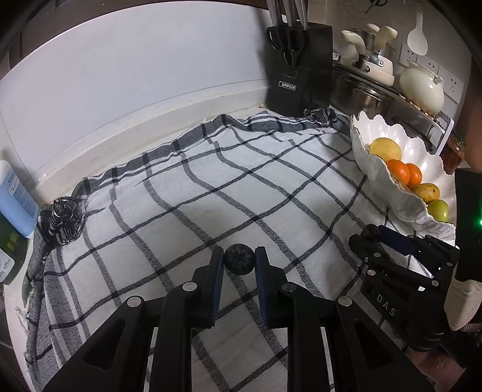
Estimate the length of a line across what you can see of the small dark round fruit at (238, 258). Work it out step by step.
Real size ≈ 2.1 cm
Edge pixels: (238, 243), (238, 275)
Size in pixels = 275 - 243 = 32 px
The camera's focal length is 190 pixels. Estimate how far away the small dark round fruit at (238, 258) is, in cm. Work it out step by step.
Distance from the camera = focal length · real size / size in pixels = 190 · 2.1 / 32 = 12.5 cm
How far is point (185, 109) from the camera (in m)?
0.293
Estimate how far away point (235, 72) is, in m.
0.316
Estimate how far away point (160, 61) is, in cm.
21.3
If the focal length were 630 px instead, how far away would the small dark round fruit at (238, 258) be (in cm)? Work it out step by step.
Distance from the camera = focal length · real size / size in pixels = 630 · 2.1 / 32 = 41.3 cm
